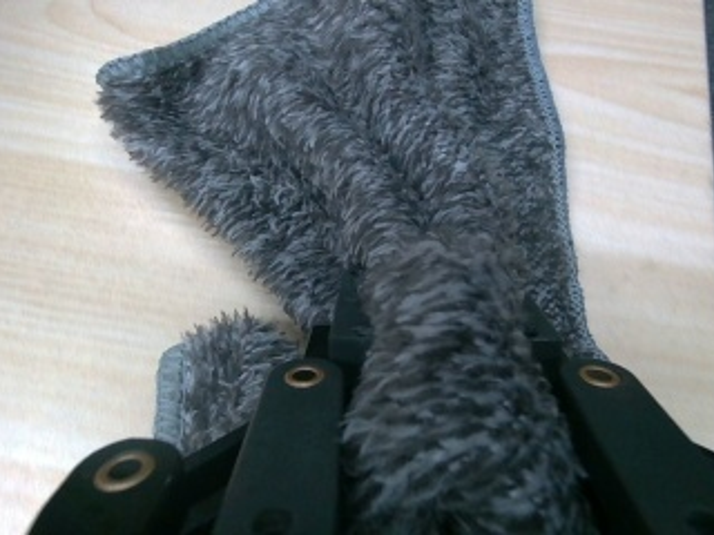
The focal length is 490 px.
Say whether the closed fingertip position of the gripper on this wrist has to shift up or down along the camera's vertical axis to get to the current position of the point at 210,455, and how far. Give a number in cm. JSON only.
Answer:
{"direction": "down", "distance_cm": 2.0}

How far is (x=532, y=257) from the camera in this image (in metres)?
0.113

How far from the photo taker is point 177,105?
0.145 metres

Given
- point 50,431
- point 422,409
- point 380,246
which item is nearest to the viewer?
point 422,409

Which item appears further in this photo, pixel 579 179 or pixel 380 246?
pixel 579 179

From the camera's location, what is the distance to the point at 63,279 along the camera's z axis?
0.446 ft

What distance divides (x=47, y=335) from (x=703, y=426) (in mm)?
168

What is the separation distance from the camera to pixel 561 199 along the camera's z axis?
0.126 meters

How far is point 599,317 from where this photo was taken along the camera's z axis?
0.401 feet

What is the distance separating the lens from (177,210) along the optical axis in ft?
0.452

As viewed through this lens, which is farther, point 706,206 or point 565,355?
point 706,206

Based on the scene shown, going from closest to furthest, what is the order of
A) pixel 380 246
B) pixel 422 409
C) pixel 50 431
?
1. pixel 422 409
2. pixel 380 246
3. pixel 50 431

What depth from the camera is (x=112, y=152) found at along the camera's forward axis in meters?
0.149

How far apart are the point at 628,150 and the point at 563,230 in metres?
0.046

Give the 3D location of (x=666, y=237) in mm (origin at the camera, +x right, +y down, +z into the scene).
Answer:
(88, -9, 132)

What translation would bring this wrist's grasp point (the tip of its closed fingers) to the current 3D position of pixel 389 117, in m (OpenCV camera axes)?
(-0.006, -0.046, 0.014)

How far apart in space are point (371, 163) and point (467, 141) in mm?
28

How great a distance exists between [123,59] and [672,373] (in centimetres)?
17.4

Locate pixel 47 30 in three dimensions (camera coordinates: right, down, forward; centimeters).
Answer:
(-10.5, -8.1, 16.9)

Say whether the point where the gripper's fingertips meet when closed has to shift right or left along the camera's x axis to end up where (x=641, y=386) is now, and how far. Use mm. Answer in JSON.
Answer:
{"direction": "right", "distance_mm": 27}

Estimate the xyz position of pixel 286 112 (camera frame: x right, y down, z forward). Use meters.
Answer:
(-0.018, -0.040, 0.127)

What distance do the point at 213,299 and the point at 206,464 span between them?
68 millimetres

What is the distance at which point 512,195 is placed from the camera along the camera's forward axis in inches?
4.77

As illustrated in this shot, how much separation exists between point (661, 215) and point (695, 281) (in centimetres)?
2.1

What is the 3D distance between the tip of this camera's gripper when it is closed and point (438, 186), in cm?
2.6

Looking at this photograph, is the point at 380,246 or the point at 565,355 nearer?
the point at 565,355

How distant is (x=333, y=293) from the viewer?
4.14 inches
